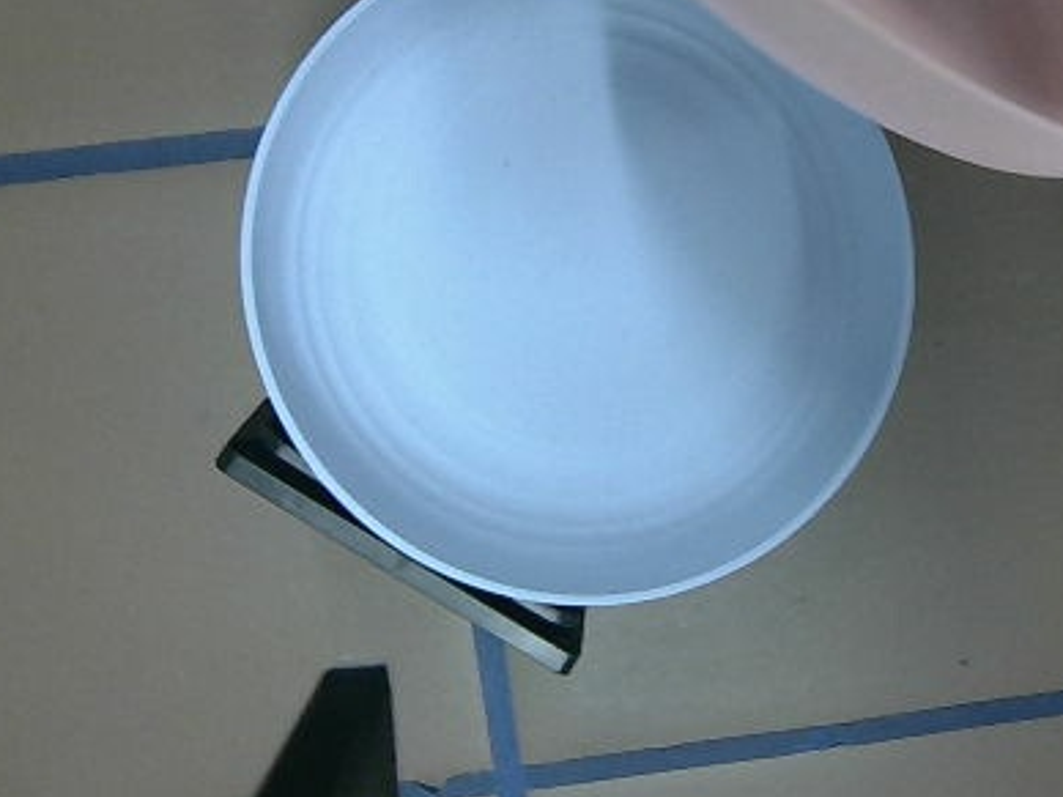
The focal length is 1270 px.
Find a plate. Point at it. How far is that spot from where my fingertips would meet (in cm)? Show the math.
Where the fingertips would meet: at (771, 693), depth ~ 16.0 cm
Plate: at (576, 272), depth ~ 40.8 cm
Forward = object depth - fingertip depth = 40.8 - 16.0 = 24.8 cm
Right of the fingertips ~ -4.3 cm
Down from the fingertips ~ -4.6 cm
Distance = sqrt(forward**2 + right**2 + down**2) = sqrt(24.8**2 + (-4.3)**2 + (-4.6)**2) = 25.6 cm
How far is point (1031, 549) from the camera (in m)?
0.462
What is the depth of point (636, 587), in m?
0.374
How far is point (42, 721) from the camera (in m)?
0.444
